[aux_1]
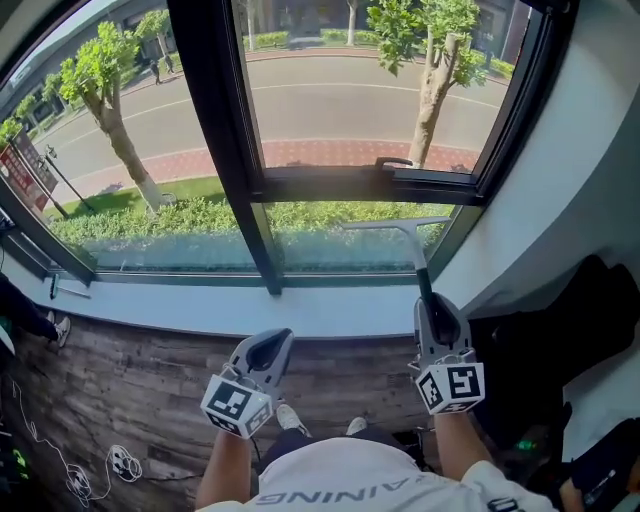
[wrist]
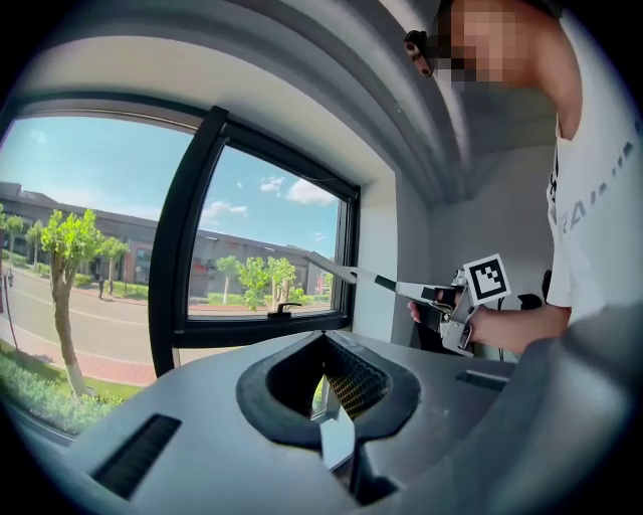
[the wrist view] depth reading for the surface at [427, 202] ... 146.2 cm
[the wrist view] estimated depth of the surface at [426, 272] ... 132.3 cm
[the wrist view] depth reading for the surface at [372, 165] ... 78.1 cm
